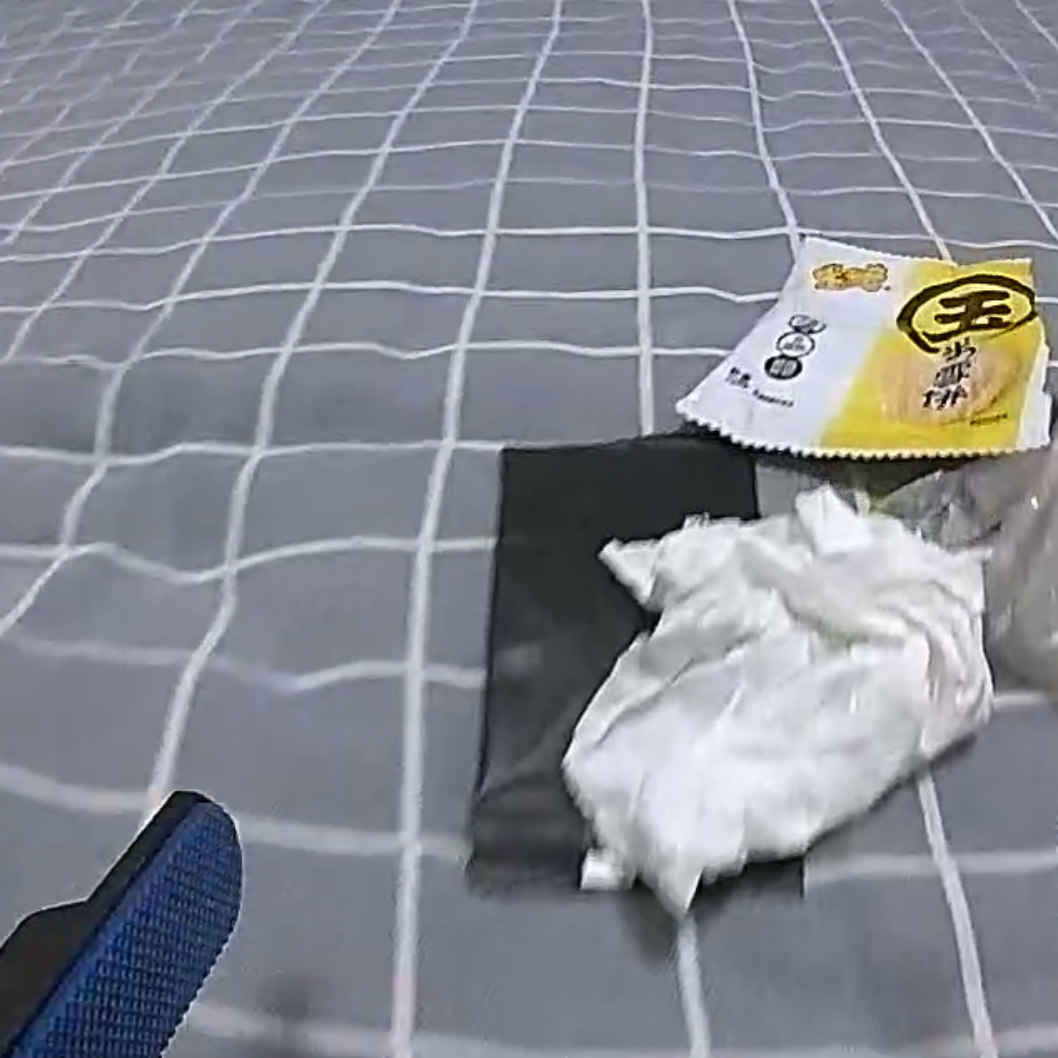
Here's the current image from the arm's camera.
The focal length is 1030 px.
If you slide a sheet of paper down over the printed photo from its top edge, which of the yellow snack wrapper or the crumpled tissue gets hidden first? The yellow snack wrapper.
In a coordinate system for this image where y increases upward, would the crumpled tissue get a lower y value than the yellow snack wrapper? Yes.
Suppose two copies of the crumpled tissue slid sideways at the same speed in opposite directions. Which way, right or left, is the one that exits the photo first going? Right.
